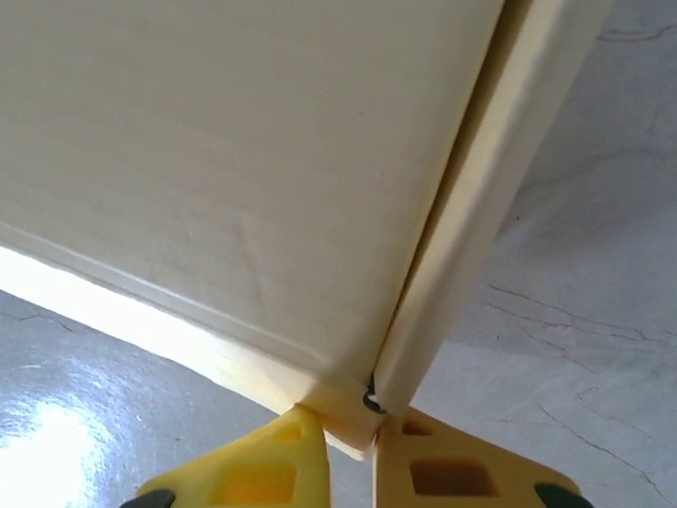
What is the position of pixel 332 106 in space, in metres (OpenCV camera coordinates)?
(-0.001, -0.022, 0.073)

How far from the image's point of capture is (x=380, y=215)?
0.241ft

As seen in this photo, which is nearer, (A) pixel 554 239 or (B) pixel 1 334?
(A) pixel 554 239

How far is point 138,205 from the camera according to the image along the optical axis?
0.284 ft

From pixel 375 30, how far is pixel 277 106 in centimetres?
1.8

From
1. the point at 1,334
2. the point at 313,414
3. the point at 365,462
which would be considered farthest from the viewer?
the point at 1,334

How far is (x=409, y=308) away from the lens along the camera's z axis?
7.5 centimetres

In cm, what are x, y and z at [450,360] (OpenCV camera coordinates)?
(2.5, 2.4, 11.0)

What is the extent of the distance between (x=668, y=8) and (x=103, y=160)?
95mm

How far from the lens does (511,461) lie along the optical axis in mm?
68

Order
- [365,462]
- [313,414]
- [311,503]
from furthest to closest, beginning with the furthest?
[365,462], [313,414], [311,503]

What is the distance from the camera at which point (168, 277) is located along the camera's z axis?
0.289 feet

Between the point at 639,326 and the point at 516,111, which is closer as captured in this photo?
the point at 516,111

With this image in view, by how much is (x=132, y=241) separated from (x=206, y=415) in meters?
0.074

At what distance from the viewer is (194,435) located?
150 mm

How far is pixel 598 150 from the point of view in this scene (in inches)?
3.28

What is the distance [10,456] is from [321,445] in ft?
0.585

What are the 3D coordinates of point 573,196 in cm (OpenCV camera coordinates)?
(4.3, -1.0, 8.8)

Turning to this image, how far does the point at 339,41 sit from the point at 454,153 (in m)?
0.023

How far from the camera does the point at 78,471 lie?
0.591ft

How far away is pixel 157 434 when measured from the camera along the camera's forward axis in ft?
0.509

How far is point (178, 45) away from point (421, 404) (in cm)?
9.3
